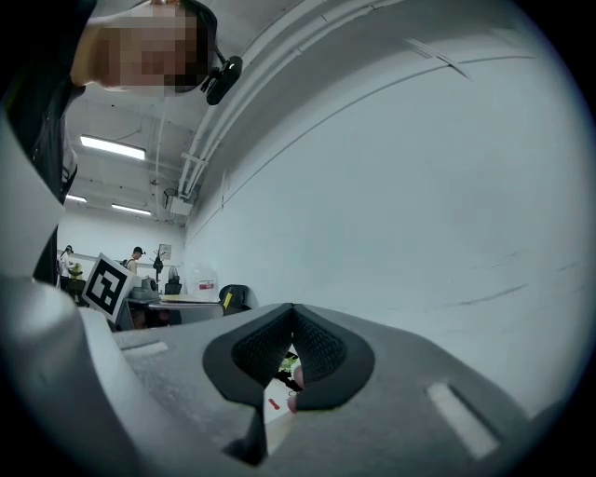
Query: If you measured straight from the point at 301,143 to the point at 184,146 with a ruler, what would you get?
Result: 264.9 cm.
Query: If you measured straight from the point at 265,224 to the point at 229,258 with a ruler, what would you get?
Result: 67.5 cm.
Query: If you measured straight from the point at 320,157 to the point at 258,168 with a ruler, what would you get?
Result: 69.6 cm.
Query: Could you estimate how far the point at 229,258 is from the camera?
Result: 137.3 cm.
